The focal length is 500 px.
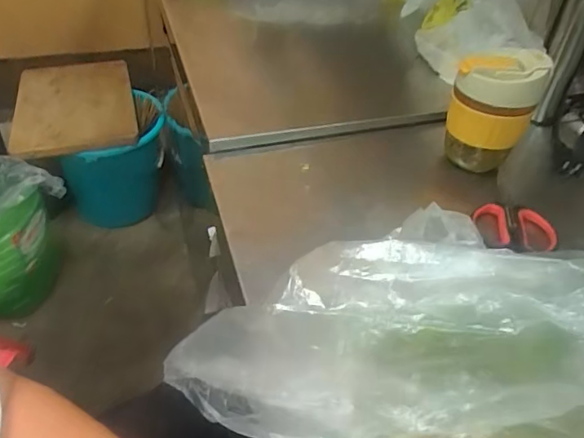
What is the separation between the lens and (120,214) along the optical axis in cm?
175.7

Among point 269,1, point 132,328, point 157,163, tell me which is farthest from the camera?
point 157,163

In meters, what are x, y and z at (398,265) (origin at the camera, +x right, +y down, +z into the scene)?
(0.048, 0.021, 0.235)

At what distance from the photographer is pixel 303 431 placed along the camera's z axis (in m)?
0.286

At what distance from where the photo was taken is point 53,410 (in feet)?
0.964

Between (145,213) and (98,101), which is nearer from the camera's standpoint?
(98,101)

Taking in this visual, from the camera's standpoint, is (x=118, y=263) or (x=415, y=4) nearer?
(x=415, y=4)

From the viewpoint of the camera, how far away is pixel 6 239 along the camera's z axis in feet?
3.805

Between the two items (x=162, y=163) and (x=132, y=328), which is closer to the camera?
(x=132, y=328)

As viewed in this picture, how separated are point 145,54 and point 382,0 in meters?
1.398

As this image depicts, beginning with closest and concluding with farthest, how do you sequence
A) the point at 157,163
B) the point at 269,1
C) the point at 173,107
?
the point at 269,1 → the point at 173,107 → the point at 157,163

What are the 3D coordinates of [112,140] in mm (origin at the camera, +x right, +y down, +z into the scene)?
(-526, -228, 1408)

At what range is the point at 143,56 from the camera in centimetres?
212.4

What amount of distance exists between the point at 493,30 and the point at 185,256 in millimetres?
1102

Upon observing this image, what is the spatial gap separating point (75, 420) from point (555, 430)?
26.0 centimetres

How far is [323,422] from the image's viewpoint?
0.937 ft

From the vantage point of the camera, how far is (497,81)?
20.29 inches

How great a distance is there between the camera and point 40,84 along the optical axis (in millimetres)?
1559

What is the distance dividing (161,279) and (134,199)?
0.409 meters

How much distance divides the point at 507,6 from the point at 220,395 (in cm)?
55.3

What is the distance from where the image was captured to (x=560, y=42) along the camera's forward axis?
64.3 centimetres

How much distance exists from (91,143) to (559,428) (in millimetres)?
1381

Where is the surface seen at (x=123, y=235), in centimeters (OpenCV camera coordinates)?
(-56.2, 5.3, 162.0)
